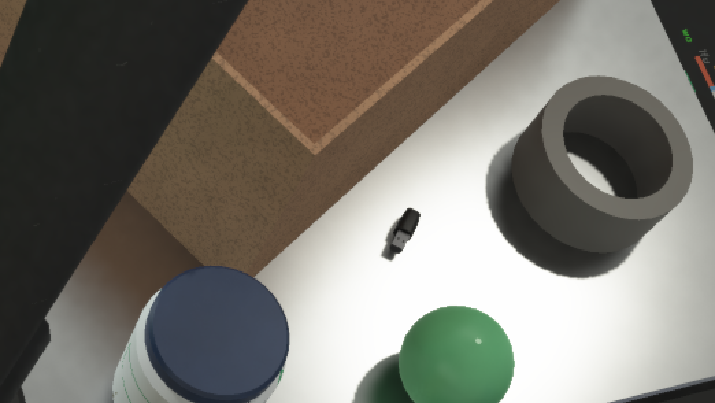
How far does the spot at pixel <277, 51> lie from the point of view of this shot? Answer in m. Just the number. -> 0.942
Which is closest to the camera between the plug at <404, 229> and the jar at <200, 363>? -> jar
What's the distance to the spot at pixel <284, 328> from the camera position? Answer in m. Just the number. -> 0.742
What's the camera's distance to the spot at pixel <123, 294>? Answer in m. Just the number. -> 0.832
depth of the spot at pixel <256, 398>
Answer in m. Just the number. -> 0.737
